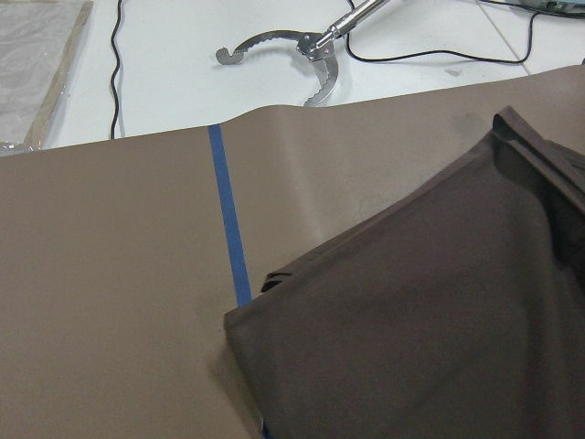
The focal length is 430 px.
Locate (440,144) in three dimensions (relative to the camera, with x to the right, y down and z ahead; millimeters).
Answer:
(122, -64, 353)

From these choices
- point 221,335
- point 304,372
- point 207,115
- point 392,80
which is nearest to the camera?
point 304,372

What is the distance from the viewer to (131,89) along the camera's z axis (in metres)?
0.524

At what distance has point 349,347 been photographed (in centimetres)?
25.3

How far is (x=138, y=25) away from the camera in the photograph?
0.585m

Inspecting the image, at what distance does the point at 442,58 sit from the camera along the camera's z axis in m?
0.568

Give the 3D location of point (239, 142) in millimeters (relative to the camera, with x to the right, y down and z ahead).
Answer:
(-43, -65, 349)

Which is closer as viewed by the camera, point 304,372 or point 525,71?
point 304,372

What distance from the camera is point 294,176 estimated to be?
0.332m

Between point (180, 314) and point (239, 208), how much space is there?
8.7 centimetres

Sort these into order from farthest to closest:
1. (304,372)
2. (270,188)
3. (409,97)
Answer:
(409,97) → (270,188) → (304,372)

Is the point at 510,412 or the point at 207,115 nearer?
the point at 510,412

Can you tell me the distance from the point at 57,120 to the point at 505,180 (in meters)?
0.477

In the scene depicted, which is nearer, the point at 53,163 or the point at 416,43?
the point at 53,163

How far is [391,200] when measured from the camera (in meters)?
0.324

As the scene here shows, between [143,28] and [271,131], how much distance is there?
0.350 metres

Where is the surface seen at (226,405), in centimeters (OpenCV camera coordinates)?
(-3.9, 10.8, 24.9)

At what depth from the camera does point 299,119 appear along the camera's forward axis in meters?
0.361

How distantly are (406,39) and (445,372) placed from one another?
0.480 m

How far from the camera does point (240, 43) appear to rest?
0.571m

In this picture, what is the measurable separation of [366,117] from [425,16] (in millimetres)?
342

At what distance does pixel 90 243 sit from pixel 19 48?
1.308 ft

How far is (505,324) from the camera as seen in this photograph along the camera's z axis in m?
0.266
